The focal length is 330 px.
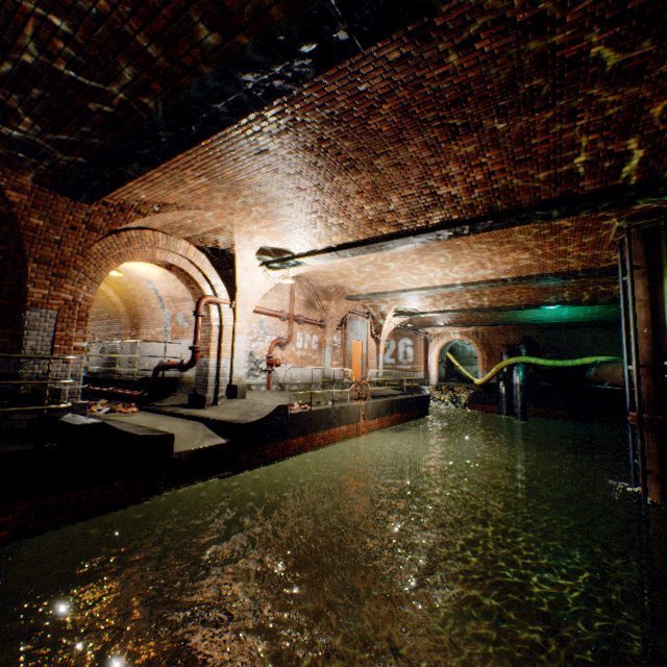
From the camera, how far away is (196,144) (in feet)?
15.2

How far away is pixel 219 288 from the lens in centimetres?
1017

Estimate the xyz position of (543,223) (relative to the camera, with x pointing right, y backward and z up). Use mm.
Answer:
(4683, -7438, 2452)

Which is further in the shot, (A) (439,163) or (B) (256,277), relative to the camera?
(B) (256,277)

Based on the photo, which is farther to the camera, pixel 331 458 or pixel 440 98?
pixel 331 458

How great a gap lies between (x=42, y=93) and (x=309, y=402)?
951cm

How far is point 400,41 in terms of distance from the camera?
3.29m

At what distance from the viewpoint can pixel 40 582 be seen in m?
4.85

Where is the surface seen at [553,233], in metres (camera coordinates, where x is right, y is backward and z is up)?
(5.45, -8.25, 2.46)

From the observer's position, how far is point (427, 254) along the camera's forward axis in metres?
9.99

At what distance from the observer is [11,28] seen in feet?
11.5

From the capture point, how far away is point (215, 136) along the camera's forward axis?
4695 mm

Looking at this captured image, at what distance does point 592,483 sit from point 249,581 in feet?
64.6

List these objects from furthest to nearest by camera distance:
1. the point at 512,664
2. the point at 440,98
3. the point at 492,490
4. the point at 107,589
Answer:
the point at 492,490 > the point at 512,664 > the point at 107,589 > the point at 440,98

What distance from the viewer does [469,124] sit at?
4.73 m

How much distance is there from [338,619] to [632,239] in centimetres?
1147

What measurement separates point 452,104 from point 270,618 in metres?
10.8

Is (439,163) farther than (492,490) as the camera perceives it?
No

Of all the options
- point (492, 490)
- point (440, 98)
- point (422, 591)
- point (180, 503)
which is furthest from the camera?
point (492, 490)

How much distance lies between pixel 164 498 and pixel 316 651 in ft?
16.7

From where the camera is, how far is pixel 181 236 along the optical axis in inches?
361

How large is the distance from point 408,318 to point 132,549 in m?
16.8

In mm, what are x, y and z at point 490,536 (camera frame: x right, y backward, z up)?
(6481, -13781, -8376)
